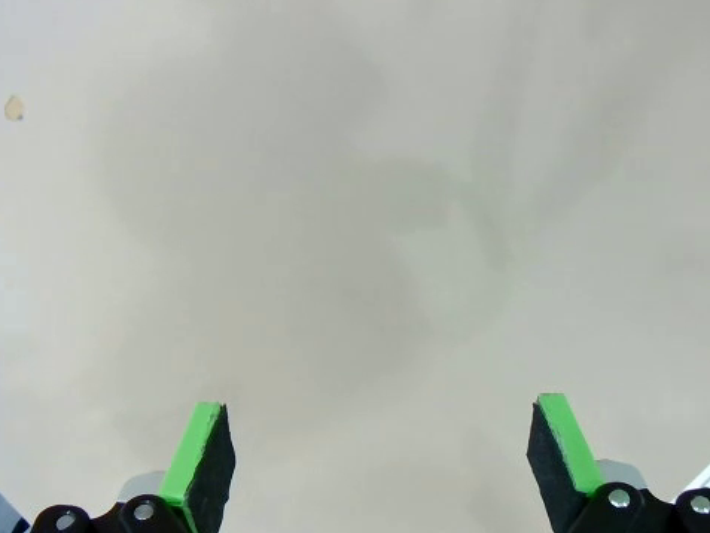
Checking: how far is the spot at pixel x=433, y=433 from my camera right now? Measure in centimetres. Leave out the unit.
30.1
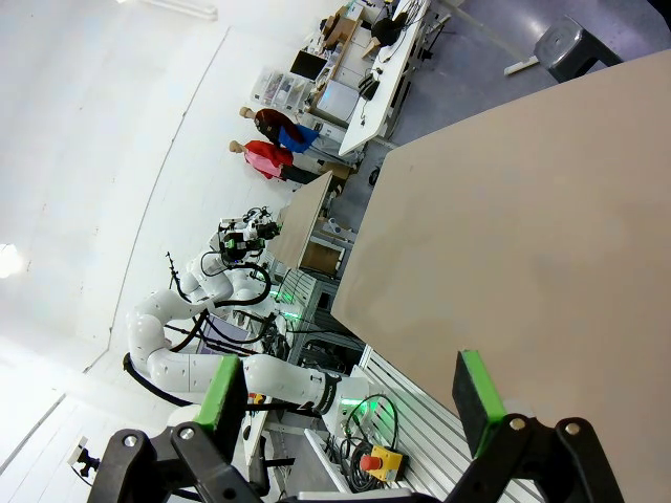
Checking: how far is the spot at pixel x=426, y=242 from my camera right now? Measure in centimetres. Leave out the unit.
84.4
